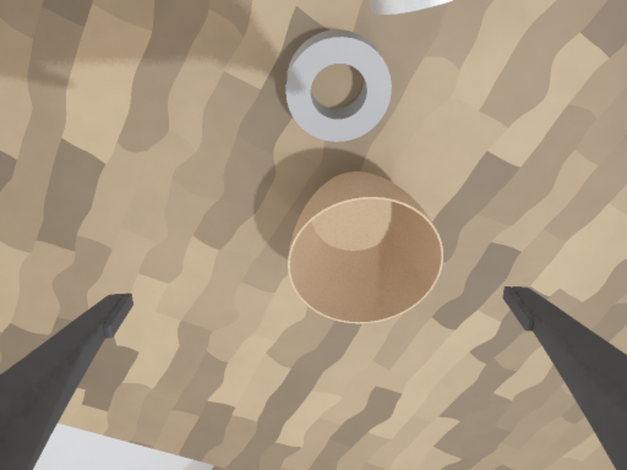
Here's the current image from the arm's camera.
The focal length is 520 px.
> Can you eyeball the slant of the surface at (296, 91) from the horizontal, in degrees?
0 deg.
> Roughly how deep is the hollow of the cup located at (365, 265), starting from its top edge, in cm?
5.9 cm.
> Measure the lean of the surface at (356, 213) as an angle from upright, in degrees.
90 deg.
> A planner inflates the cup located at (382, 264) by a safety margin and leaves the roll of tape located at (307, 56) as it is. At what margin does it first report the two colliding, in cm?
2.2 cm.
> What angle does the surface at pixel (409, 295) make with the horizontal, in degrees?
85 deg.
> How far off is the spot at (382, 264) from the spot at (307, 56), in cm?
14.8 cm.
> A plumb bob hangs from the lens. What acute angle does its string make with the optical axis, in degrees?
33 deg.
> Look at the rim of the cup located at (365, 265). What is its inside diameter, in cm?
8.8 cm.
